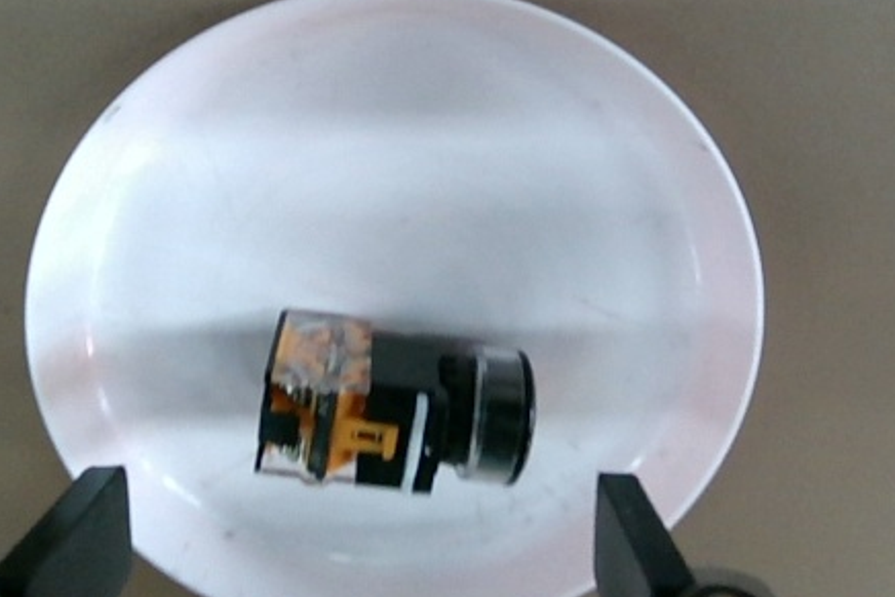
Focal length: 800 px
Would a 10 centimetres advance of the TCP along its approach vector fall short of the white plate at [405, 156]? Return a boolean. false
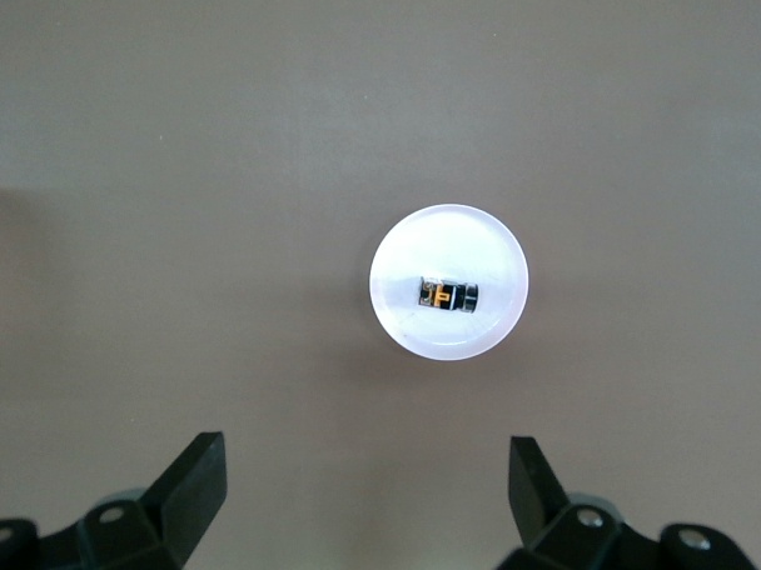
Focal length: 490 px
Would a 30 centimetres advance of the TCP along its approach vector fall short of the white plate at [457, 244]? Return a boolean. true
